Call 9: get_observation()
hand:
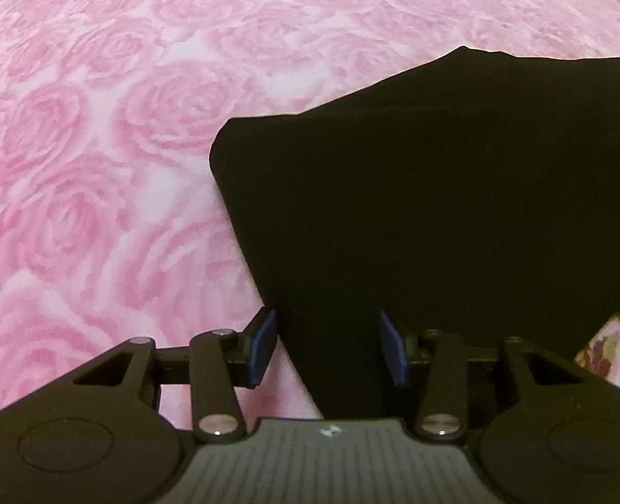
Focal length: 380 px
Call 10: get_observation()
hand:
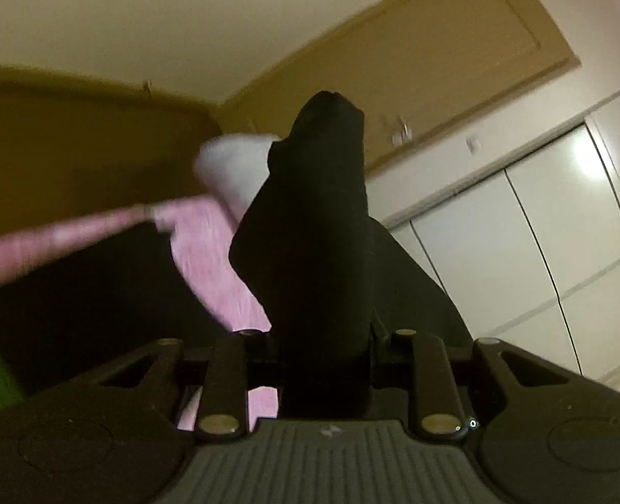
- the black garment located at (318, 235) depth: 0.104 m
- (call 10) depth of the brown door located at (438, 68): 1.919 m
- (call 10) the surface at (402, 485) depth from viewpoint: 0.048 m
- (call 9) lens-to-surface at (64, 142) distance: 0.236 m
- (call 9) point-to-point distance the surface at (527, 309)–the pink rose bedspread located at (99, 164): 0.276 m
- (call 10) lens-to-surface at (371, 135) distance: 2.134 m
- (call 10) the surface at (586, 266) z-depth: 1.916 m
